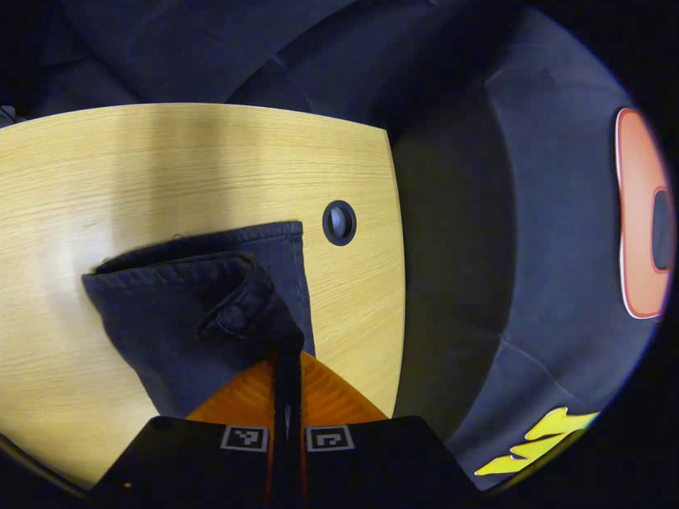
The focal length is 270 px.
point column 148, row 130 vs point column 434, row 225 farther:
point column 434, row 225
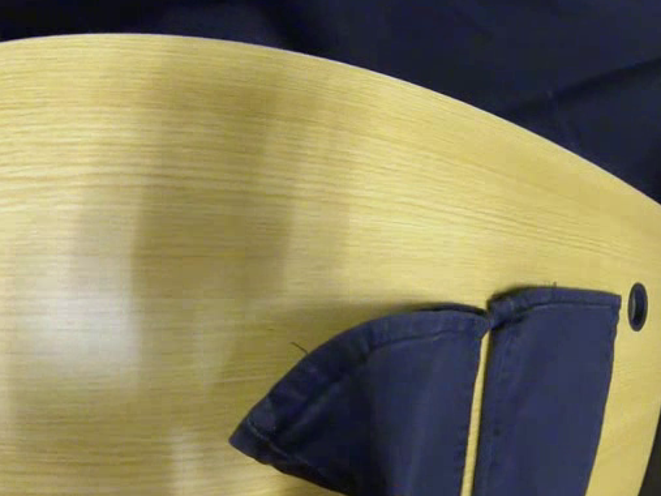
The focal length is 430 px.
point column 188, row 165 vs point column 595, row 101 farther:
point column 595, row 101
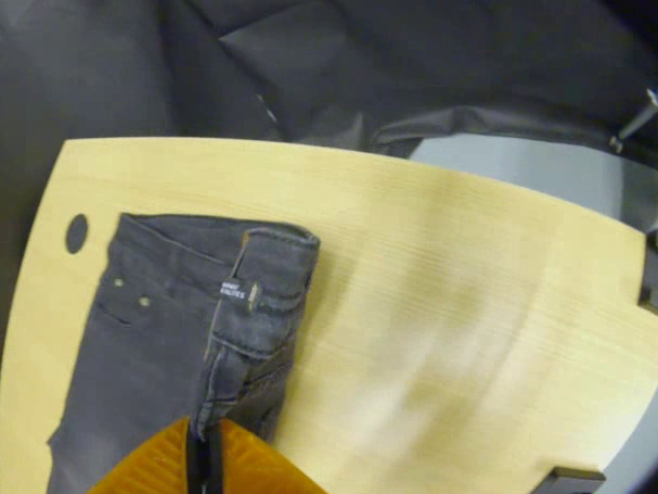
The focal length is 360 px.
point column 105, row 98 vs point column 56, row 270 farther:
point column 105, row 98
